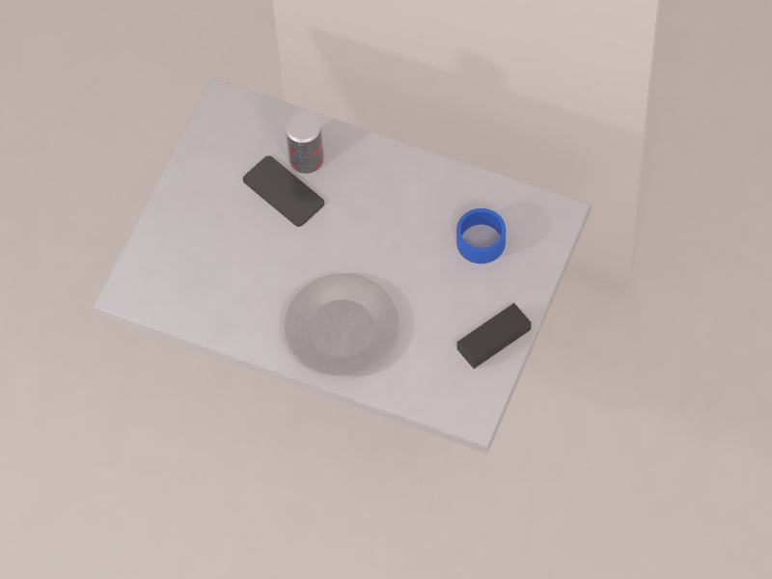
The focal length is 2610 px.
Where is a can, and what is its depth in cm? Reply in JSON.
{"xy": [304, 143], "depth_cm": 484.3}
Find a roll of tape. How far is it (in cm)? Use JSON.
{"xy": [481, 219], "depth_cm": 486.7}
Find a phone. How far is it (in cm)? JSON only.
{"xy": [284, 191], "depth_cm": 492.0}
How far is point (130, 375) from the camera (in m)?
5.710
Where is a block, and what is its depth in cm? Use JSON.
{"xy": [493, 336], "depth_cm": 473.7}
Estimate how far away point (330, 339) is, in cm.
477.6
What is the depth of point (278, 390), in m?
5.683
